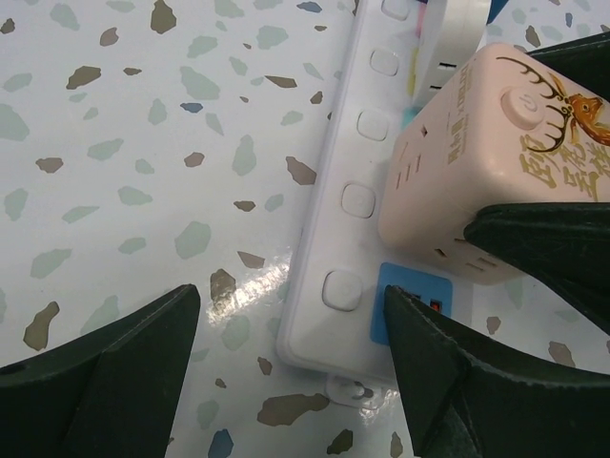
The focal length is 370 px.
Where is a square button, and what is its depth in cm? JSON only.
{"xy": [372, 123], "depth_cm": 17.9}
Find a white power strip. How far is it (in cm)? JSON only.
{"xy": [341, 253], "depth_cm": 15.4}
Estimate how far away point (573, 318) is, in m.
0.20
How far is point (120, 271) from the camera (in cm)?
16.4
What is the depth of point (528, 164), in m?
0.10
